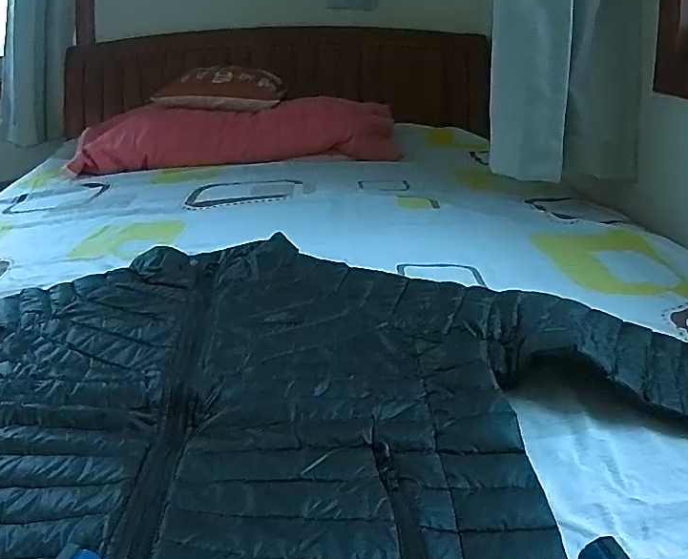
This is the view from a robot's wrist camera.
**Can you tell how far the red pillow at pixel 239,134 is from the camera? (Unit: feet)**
5.1 feet.

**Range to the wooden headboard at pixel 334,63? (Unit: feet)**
6.5 feet.

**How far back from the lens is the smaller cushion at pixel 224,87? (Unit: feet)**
5.4 feet.

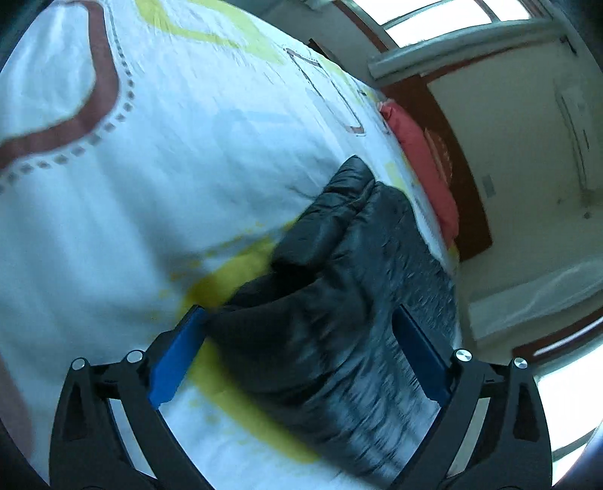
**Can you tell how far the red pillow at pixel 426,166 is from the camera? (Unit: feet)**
3.7 feet.

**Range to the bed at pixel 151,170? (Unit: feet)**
0.3 feet.

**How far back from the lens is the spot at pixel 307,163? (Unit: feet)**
0.8 feet.

